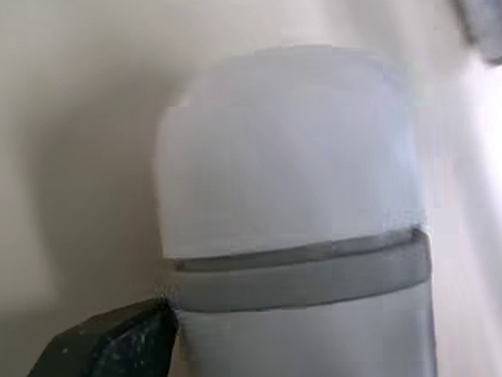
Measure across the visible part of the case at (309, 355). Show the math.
Physical size ≈ 3.9 cm
Edge pixels: (188, 366), (433, 344)
Size in the image = √((433 − 188)² + (366 − 344)²) = 246 px
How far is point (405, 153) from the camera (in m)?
0.10
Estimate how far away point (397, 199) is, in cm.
9.4
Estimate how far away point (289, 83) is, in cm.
8.9
